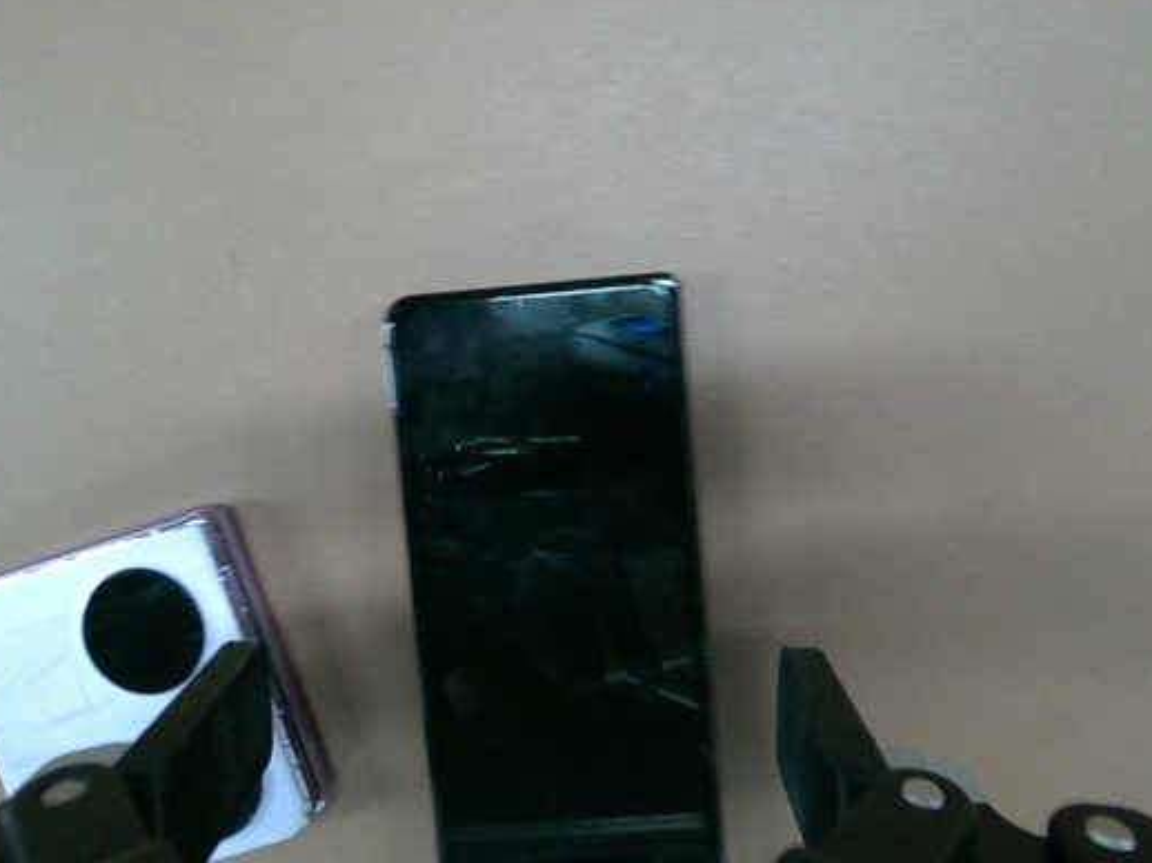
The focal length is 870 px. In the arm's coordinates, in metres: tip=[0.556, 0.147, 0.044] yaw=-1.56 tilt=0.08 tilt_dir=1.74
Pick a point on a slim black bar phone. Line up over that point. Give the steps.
Slim black bar phone: pixel (554, 572)
Going straight down, the gripper lands at: (552, 580)
Offset right in the image ≈ 0.000 m
Offset up in the image ≈ 0.002 m
Image right, in the arm's axes = (cos(yaw), sin(yaw)) = (cos(-1.56), sin(-1.56)) = (0.011, -1.000)
Image up, in the arm's axes = (-sin(yaw), cos(yaw)) = (1.000, 0.011)
Move = offset right * image right + offset up * image up = 0.000 * (0.011, -1.000) + 0.002 * (1.000, 0.011) = (0.002, 0.000) m
New position = tip + move = (0.556, 0.147) + (0.002, 0.000) = (0.558, 0.147) m
Distance to move = sqrt(0.002^2 + 0.000^2) = 0.002 m
Already lined up (within 0.02 m)? 0.002 < 0.02, so yes
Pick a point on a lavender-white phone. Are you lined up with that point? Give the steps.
Lavender-white phone: pixel (118, 652)
Going straight down, the gripper lands at: (552, 580)
Offset right in the image ≈ -0.108 m
Offset up in the image ≈ -0.018 m
Image right, in the arm's axes = (cos(yaw), sin(yaw)) = (cos(-1.56), sin(-1.56)) = (0.011, -1.000)
Image up, in the arm's axes = (-sin(yaw), cos(yaw)) = (1.000, 0.011)
Move = offset right * image right + offset up * image up = -0.108 * (0.011, -1.000) + (-0.018) * (1.000, 0.011) = (-0.019, 0.108) m
New position = tip + move = (0.556, 0.147) + (-0.019, 0.108) = (0.537, 0.255) m
Distance to move = sqrt((-0.019)^2 + 0.108^2) = 0.110 m
Lined up (within 0.02 m)? 0.110 >= 0.02, so no
